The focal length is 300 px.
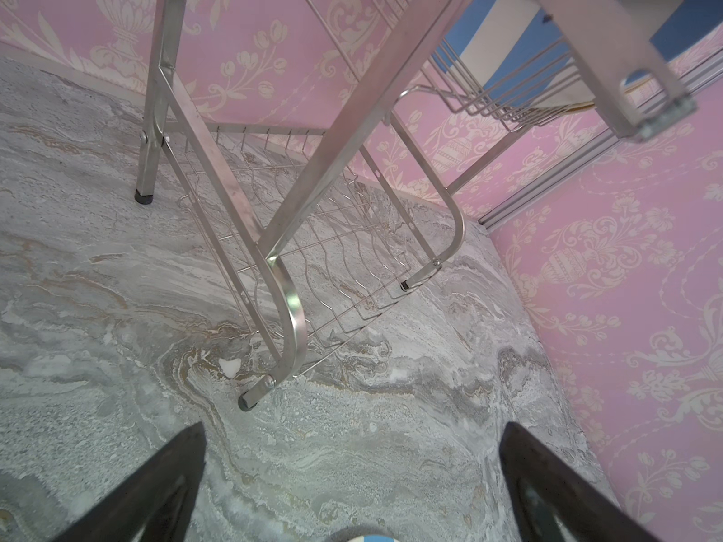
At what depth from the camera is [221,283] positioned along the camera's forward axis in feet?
1.084

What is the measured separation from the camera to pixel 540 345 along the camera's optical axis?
0.741 meters

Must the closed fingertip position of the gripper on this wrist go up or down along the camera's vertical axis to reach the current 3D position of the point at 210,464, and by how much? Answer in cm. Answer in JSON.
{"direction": "down", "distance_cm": 10.1}

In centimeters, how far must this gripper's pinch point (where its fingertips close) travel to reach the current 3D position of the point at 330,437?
26.0

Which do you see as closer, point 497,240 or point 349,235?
point 349,235

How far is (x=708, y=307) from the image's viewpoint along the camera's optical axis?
597 mm

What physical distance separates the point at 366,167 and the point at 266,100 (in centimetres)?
22.3

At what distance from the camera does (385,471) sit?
347mm

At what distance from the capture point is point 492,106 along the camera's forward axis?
22.3cm

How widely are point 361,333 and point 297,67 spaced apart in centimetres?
36.0

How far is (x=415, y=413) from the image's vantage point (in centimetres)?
41.2

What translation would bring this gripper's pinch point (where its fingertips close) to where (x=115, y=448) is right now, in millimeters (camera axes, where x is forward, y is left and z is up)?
(126, 179, -73)

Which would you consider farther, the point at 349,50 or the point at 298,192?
the point at 349,50

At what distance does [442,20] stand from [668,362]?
83.3 cm

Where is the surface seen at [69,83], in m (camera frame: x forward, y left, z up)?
(0.325, 0.325, 0.195)

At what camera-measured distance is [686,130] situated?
0.635 m

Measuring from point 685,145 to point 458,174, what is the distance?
1.452 ft

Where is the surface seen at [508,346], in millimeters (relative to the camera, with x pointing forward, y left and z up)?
(648, -306, -146)

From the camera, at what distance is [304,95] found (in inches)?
18.02

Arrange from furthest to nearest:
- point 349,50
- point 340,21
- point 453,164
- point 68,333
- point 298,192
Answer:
1. point 453,164
2. point 349,50
3. point 340,21
4. point 68,333
5. point 298,192

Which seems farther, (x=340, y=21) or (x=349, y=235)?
(x=349, y=235)

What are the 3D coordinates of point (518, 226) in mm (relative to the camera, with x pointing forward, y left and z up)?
(872, -444, 120)

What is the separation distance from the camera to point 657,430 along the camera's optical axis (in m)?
0.636

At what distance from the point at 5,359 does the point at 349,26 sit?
1.542 feet

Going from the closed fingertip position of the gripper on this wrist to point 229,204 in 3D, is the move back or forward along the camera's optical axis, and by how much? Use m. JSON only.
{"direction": "forward", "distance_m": 0.106}

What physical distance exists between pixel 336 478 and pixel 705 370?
2.394 ft

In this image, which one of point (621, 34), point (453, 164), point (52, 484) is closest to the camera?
point (621, 34)
